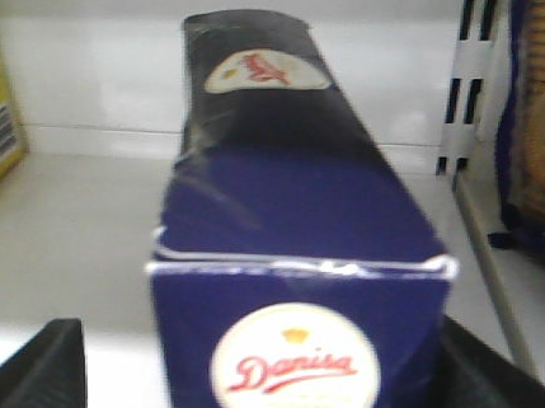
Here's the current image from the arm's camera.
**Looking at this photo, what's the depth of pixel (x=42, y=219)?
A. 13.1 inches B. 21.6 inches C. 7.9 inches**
A. 13.1 inches

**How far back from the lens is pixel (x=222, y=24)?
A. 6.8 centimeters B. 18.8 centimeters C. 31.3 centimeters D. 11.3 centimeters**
B. 18.8 centimeters

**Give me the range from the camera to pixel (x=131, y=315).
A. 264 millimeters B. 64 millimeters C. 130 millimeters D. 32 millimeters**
A. 264 millimeters

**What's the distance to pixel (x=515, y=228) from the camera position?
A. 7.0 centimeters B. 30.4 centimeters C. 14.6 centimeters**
B. 30.4 centimeters

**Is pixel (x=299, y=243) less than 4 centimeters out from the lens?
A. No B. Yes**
A. No

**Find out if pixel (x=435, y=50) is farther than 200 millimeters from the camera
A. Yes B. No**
A. Yes

